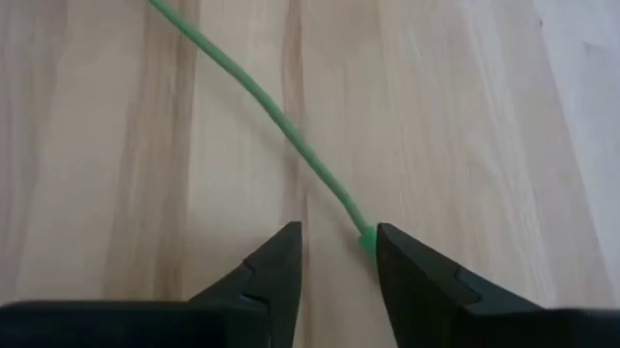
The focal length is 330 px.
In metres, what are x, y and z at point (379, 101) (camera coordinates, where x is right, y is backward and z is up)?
(0.035, -0.165, 0.037)

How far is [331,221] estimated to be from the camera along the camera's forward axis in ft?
0.454

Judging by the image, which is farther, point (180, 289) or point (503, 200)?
point (503, 200)

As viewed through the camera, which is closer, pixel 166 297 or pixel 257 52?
pixel 166 297

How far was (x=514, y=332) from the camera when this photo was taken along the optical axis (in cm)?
4.5

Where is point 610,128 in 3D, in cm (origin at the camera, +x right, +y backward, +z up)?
(21.9, -23.5, 3.3)

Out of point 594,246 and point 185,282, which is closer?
point 185,282

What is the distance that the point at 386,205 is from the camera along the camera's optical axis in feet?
0.492

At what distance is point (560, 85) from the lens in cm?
22.6

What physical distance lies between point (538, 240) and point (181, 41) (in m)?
0.208

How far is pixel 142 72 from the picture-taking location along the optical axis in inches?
4.99

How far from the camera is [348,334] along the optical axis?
0.420 ft

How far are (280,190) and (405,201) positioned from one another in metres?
0.061

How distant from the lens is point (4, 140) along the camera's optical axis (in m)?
0.105

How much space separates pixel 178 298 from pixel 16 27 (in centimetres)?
11.1

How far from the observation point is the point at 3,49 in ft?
0.368

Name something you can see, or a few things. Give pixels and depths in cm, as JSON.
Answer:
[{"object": "stem", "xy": [290, 131], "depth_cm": 14.2}]

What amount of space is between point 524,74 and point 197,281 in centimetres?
23.2
